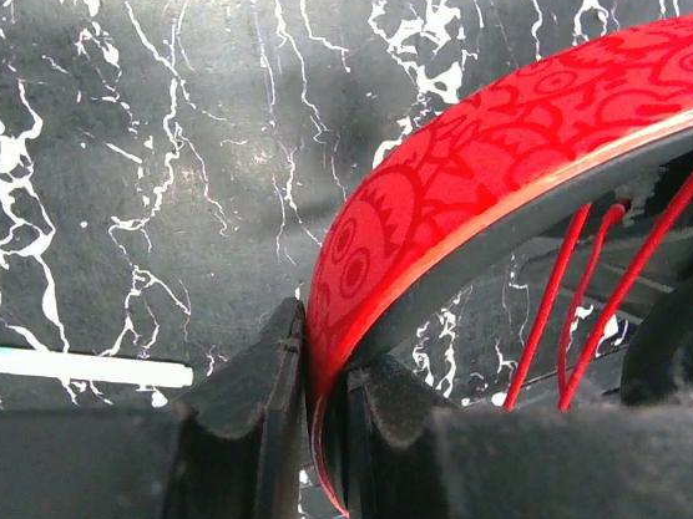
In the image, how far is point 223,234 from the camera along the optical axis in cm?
28.9

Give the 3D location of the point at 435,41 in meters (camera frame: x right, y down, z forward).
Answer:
(0.048, -0.117, 0.287)

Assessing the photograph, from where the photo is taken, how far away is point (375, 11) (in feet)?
0.884

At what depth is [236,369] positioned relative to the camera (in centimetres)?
9.5

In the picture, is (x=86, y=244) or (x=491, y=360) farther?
(x=491, y=360)

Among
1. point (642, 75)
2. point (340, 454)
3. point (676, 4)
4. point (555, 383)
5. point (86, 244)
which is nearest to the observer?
point (642, 75)

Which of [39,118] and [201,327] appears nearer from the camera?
[39,118]

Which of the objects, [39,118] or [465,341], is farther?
[465,341]

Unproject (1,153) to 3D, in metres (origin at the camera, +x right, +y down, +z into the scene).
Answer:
(-0.155, -0.048, 0.235)

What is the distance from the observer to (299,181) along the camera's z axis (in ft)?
0.958

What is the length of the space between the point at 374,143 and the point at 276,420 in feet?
0.798

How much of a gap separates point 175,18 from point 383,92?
11.1 cm

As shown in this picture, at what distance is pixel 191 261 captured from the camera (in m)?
0.288

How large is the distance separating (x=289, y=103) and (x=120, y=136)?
0.276 ft

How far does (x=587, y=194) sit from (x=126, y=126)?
22.4 centimetres

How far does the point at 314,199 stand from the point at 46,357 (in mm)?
164

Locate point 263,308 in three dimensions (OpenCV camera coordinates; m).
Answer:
(-0.049, 0.028, 0.316)

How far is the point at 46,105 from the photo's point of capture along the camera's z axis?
9.19 inches

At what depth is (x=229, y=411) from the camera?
2.96 inches

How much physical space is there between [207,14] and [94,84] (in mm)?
60

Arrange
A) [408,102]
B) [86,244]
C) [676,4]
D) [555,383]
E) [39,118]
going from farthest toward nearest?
[555,383]
[676,4]
[408,102]
[86,244]
[39,118]

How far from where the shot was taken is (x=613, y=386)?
0.472 metres

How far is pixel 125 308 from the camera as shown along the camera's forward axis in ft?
0.936
